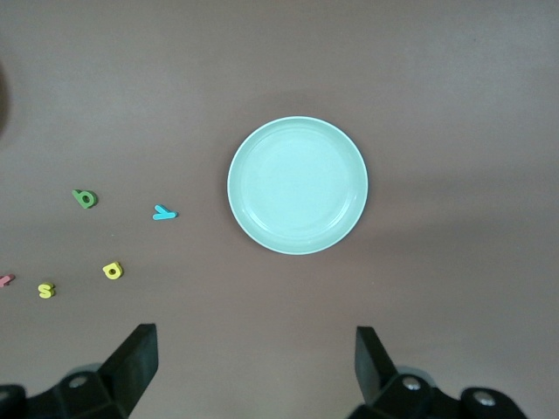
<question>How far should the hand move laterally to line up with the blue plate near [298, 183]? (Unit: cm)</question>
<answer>3.8 cm right</answer>
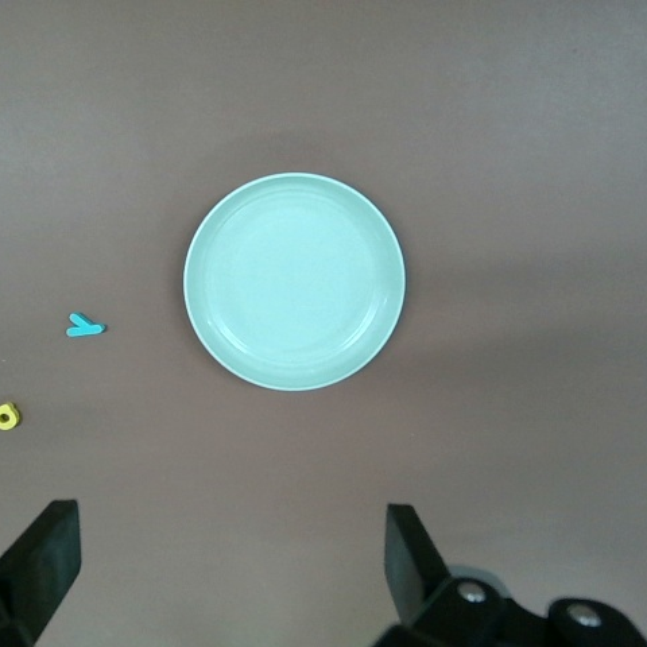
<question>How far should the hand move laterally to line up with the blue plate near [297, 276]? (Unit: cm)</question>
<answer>3.8 cm right</answer>
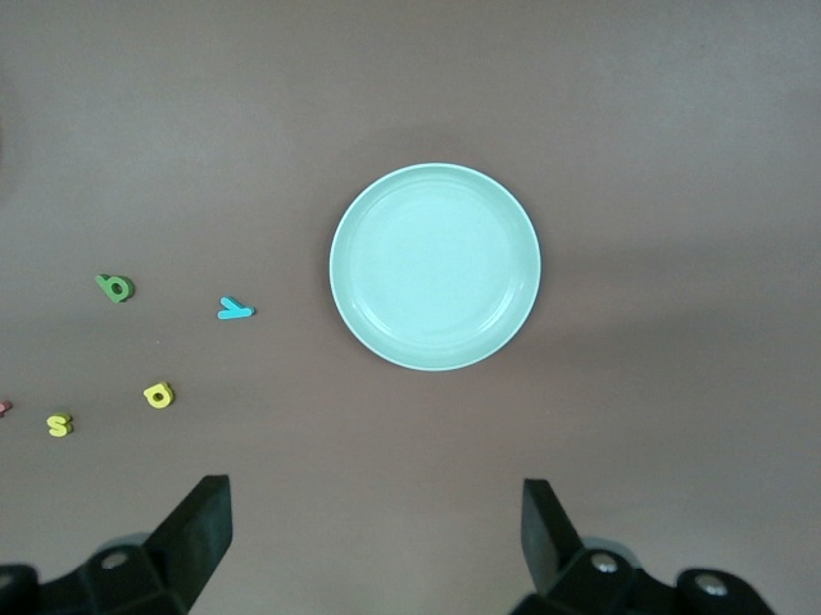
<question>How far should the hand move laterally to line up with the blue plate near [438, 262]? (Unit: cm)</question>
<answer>3.8 cm right</answer>
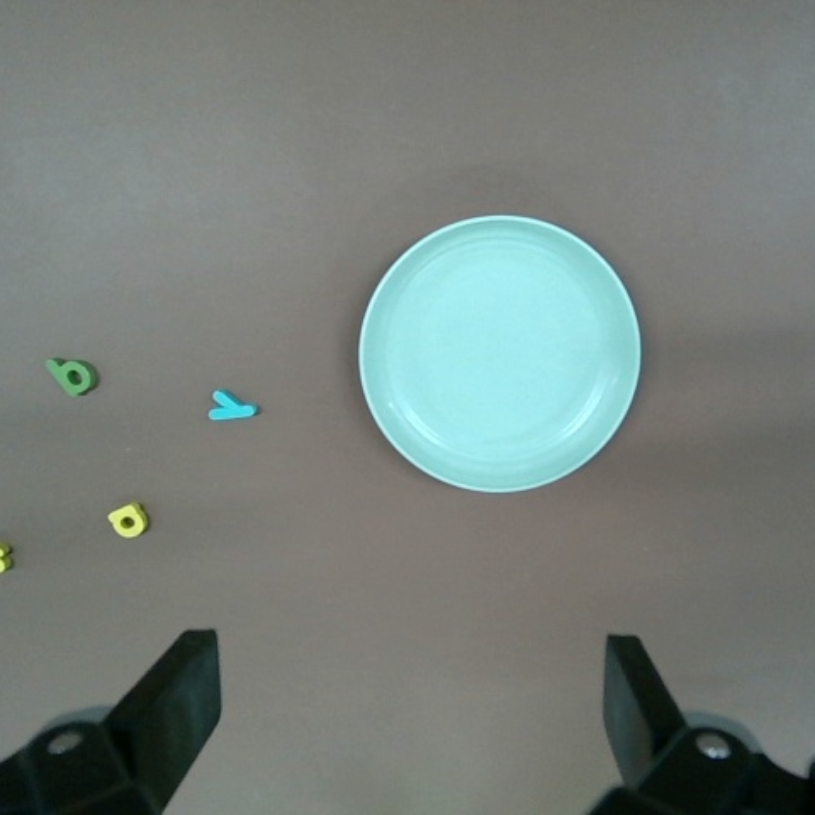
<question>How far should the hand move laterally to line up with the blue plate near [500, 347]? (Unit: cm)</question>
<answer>4.3 cm right</answer>
